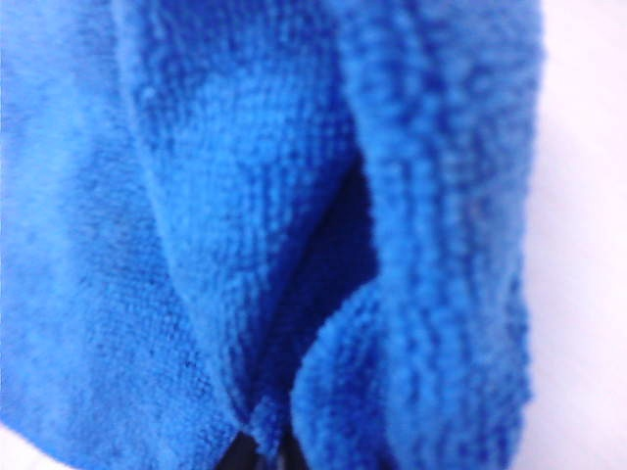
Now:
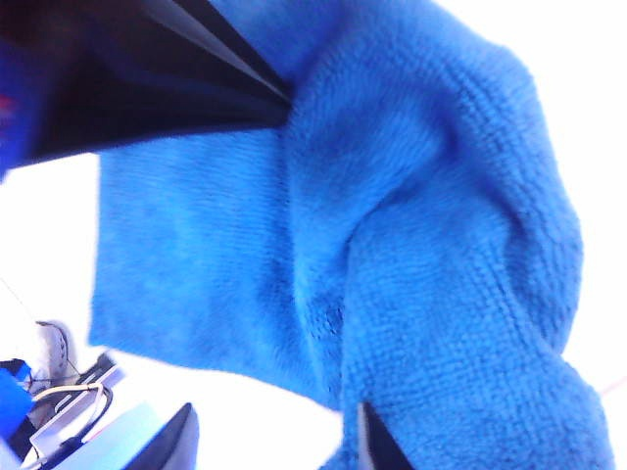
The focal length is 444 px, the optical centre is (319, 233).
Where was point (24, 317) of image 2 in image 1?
out of view
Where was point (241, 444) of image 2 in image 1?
out of view
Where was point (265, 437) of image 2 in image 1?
out of view
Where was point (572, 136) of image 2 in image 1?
out of view
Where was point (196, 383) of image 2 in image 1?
out of view
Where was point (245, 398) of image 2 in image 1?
out of view
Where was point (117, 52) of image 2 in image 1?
out of view
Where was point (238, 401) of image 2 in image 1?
out of view
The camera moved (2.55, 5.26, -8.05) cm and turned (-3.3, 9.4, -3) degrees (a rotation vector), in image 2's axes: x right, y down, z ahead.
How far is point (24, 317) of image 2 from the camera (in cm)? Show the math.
Same point in image 1: out of view, so can't triangulate
Depth by eye ≈ 20.2 cm
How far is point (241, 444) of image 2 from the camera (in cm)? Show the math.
Same point in image 1: out of view, so can't triangulate
Depth by eye ≈ 19.3 cm
